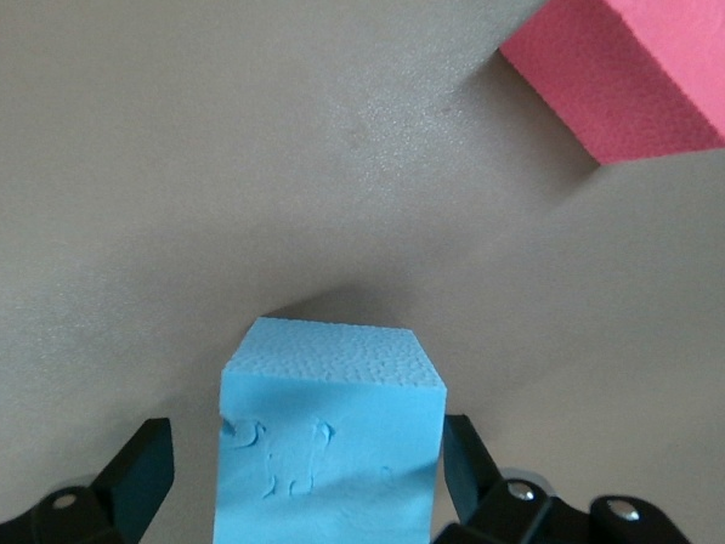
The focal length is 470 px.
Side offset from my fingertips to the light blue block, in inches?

0.3 inches to the right to line up with the light blue block.

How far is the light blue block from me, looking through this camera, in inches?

4.8 inches, roughly.

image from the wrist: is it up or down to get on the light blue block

Camera frame says up.

